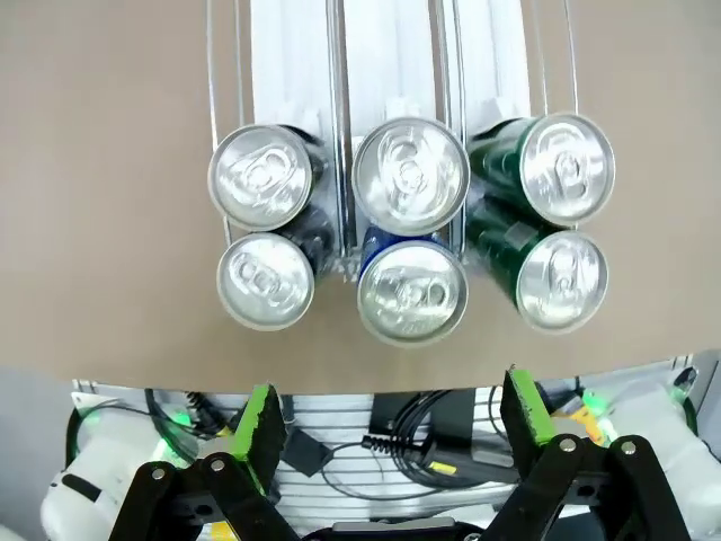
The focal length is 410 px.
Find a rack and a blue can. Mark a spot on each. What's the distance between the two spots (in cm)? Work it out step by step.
Rack: pixel (349, 64), depth ~ 27.6 cm
Blue can: pixel (411, 281), depth ~ 18.8 cm
Gap across the image ~ 17.0 cm
Depth gap = 27.6 - 18.8 = 8.8 cm
Total distance = sqrt(gap across the image**2 + depth gap**2) = sqrt(17.0**2 + 8.8**2) = 19.1 cm
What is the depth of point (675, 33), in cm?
24.9
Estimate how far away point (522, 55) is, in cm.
27.0
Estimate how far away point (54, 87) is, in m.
0.278
